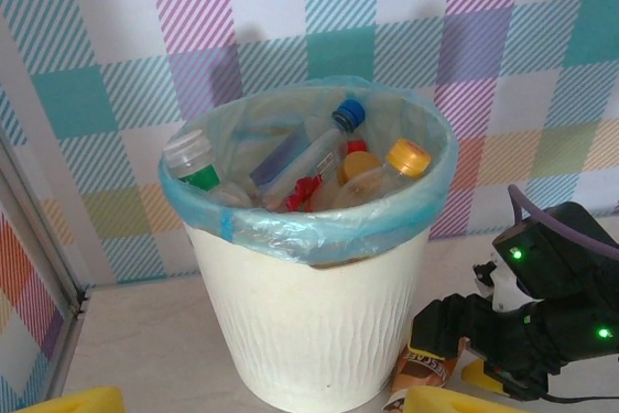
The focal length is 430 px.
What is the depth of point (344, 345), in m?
0.41
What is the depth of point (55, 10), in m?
0.50
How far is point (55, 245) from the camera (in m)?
0.69
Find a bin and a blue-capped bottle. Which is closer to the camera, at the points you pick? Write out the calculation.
Bin: at (312, 289), depth ~ 35.1 cm
Blue-capped bottle: at (304, 161), depth ~ 45.2 cm
Depths: 35.1 < 45.2
Closer: bin
